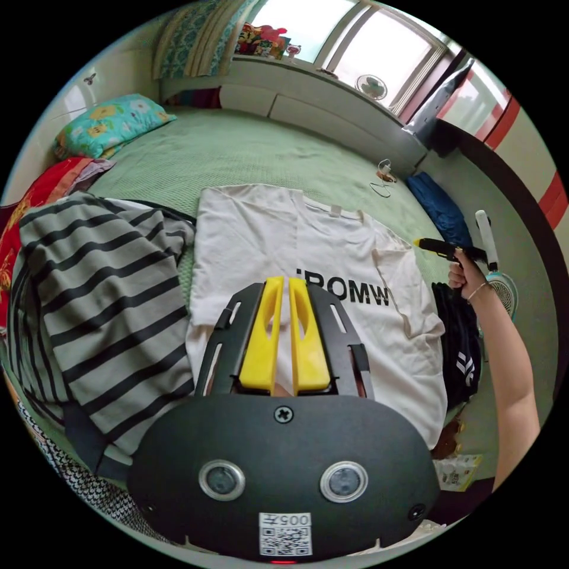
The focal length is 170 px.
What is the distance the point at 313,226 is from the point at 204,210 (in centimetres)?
21.3

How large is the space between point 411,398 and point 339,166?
86.0 centimetres

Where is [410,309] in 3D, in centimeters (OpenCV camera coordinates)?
(28.9, 4.4, 32.5)

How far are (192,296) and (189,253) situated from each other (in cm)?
7.1

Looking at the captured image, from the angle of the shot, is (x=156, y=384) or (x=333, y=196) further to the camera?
(x=333, y=196)

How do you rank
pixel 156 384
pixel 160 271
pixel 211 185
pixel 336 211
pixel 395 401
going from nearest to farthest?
1. pixel 156 384
2. pixel 160 271
3. pixel 395 401
4. pixel 211 185
5. pixel 336 211

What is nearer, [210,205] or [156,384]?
[156,384]

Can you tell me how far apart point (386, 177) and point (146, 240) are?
1.207 m

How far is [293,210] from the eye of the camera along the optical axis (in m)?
0.327

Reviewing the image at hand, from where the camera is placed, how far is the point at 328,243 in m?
0.318

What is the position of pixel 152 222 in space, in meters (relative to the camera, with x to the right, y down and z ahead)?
(-0.175, -0.088, 0.164)

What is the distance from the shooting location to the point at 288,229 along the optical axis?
29.8cm

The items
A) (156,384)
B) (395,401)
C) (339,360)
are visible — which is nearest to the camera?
(339,360)

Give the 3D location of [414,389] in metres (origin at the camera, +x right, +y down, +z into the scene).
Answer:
(0.262, 0.203, 0.245)

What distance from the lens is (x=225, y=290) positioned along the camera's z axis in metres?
0.214

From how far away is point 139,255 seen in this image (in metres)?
0.142

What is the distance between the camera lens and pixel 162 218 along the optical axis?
172mm

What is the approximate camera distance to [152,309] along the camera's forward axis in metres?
0.145

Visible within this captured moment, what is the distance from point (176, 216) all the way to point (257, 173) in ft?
0.874

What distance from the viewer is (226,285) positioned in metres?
0.217

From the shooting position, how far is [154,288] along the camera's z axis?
151 mm

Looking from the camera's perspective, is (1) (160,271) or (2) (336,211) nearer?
(1) (160,271)

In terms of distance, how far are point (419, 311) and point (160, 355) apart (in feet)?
1.636
